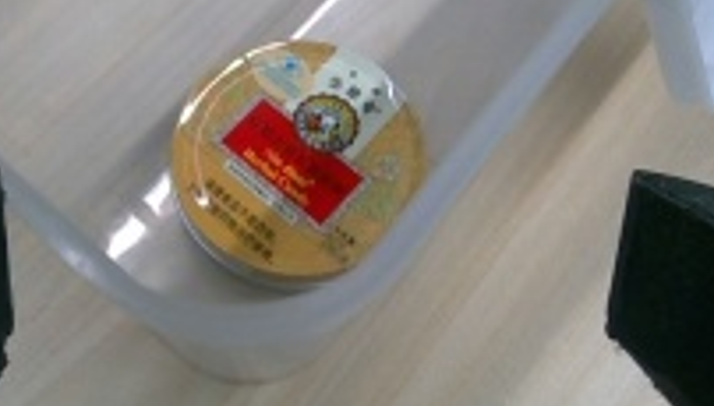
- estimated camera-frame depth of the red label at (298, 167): 20.8 cm
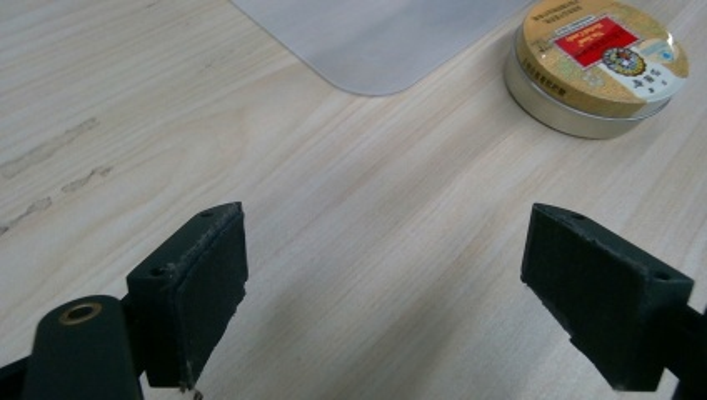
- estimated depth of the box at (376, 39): 18.6 cm
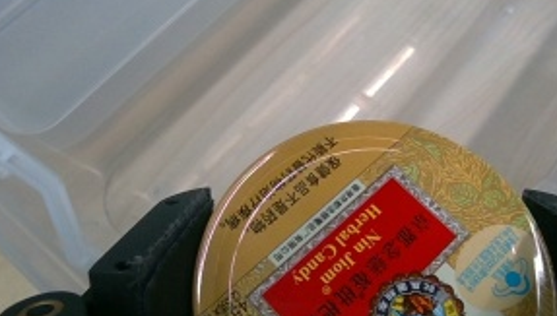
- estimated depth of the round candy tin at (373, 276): 7.4 cm
